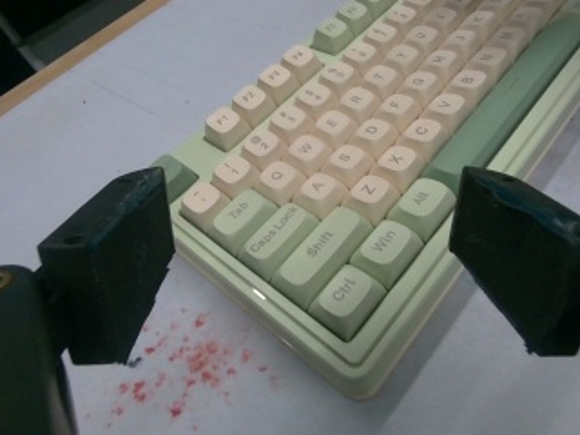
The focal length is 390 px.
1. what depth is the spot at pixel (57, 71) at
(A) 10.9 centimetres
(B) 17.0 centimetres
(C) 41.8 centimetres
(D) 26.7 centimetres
C
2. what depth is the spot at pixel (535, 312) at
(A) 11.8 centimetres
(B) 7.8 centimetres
B
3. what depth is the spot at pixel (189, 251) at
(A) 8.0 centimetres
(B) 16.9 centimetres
B
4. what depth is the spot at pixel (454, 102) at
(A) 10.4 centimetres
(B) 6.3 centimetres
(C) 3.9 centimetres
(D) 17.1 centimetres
D
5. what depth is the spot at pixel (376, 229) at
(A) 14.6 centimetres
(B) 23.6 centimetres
A
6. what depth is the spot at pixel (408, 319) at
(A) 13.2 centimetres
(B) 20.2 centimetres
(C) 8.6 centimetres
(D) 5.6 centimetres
A
